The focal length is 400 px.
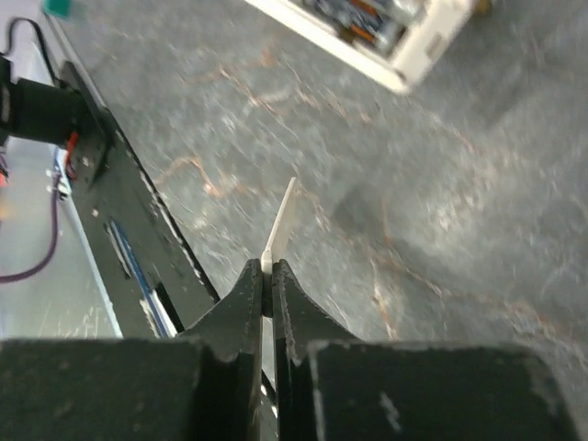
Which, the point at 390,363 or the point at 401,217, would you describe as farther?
the point at 401,217

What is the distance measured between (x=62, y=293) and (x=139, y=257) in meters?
0.183

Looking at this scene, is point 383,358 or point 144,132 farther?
point 144,132

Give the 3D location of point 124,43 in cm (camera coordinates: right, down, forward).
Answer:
(-16.8, -17.5, 38.3)

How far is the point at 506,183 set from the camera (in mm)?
147

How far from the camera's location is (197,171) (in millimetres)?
281

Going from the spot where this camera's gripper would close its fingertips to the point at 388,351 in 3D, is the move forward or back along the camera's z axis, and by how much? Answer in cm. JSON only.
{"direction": "back", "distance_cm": 11.5}

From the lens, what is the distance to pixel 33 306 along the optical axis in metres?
0.519

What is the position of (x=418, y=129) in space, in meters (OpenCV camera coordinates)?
(0.053, -0.039, 0.172)

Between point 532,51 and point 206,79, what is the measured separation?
0.673ft

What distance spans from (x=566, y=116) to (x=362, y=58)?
0.072m

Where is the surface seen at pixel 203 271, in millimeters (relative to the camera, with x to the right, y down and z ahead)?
(-62, 35, 270)

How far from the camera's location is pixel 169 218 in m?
0.302

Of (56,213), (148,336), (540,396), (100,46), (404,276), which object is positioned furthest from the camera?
(56,213)

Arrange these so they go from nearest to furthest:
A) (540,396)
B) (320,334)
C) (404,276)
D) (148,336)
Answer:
(540,396) < (320,334) < (404,276) < (148,336)

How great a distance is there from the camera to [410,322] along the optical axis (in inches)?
6.59

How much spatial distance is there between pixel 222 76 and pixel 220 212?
0.093 meters

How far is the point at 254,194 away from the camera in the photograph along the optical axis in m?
0.239

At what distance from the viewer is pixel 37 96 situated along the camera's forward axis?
387 millimetres

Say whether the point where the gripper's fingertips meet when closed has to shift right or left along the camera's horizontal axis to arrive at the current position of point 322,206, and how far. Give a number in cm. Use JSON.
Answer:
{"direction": "right", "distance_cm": 2.4}

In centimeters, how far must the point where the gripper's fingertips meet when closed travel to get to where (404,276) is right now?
6.1

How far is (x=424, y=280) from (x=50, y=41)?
634 millimetres

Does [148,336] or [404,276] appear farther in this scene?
[148,336]

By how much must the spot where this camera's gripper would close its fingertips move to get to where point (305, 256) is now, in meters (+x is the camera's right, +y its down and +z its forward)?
(0.015, 0.002, 0.059)

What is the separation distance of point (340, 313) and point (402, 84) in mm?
109

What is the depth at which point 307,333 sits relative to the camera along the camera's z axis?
0.080 metres

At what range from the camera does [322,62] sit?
0.209 metres
